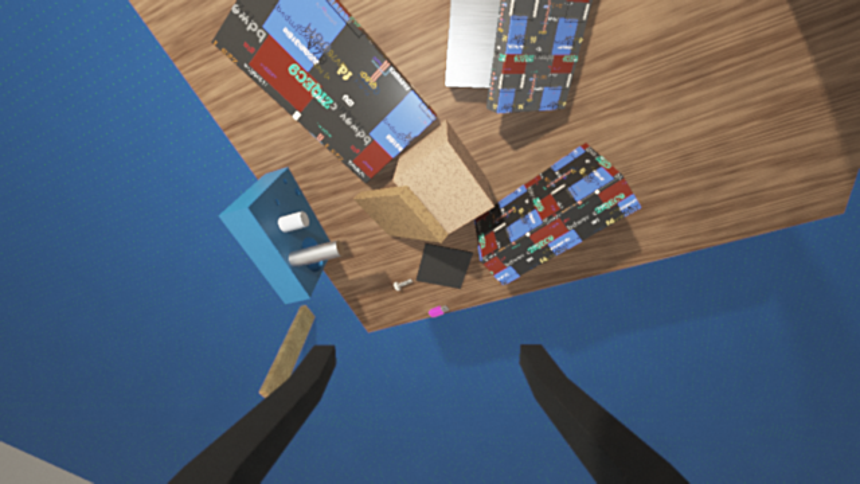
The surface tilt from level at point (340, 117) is 0°.
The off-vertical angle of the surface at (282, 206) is 0°.
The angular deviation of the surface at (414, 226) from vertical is 44°.
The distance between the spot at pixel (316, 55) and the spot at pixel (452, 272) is 35.3cm.
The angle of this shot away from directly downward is 34°.
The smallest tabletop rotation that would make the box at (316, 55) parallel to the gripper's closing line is 47°.
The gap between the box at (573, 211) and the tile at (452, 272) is 3.7cm.
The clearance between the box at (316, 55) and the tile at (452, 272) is 13.4cm.
